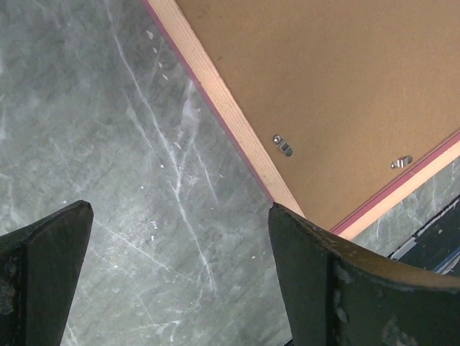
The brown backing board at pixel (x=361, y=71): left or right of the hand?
right

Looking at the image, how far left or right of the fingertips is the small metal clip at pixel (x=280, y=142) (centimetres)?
right 8 cm

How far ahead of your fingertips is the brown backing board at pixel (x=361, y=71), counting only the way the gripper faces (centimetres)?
around 15 cm

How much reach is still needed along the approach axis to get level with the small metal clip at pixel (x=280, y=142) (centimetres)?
around 10 cm

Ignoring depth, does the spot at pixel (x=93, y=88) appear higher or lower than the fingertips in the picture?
higher

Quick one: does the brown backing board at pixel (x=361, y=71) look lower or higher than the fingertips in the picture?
higher

